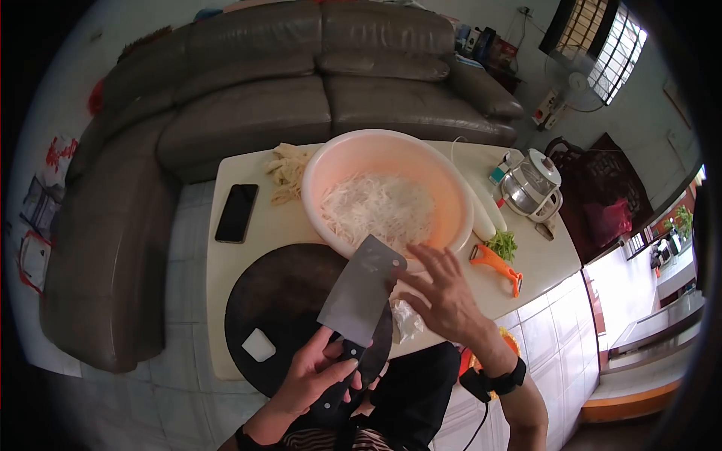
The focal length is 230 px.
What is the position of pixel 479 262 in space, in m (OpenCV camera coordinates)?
(0.297, 0.062, 0.514)

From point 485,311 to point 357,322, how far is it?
1.166 feet

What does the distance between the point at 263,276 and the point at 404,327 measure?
288 mm

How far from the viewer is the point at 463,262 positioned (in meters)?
0.522

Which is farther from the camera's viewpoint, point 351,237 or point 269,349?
point 351,237

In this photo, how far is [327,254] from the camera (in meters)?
0.451

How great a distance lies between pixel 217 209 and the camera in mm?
498

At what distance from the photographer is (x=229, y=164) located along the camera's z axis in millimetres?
557

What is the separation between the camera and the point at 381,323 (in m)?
0.390

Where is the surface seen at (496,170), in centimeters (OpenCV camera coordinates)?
(45.9, -22.5, 65.6)

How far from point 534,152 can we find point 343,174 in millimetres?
579

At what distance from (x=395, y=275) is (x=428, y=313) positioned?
0.286 feet

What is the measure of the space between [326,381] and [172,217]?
1250 millimetres

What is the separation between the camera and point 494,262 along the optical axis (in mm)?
499

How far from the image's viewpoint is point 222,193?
0.519 meters

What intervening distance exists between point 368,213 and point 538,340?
121.0 cm

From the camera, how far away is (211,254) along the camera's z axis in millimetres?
447

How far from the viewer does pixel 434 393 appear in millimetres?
396

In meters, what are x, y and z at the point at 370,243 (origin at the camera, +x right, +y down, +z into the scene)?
(0.018, 0.009, 0.384)
